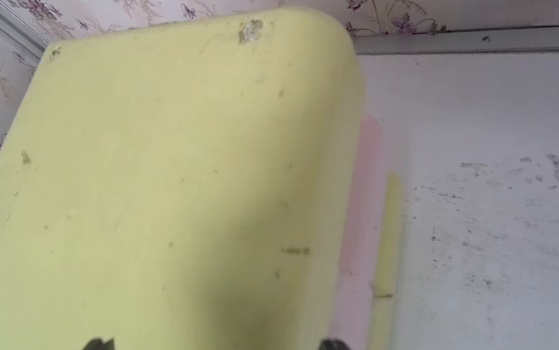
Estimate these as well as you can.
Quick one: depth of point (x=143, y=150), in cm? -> 15.0 cm
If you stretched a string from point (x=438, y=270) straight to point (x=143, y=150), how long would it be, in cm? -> 24.9 cm
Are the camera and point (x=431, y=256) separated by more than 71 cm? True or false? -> false
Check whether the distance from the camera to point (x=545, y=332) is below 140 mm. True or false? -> false
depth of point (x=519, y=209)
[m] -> 0.315 m
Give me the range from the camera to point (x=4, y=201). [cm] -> 17.6 cm
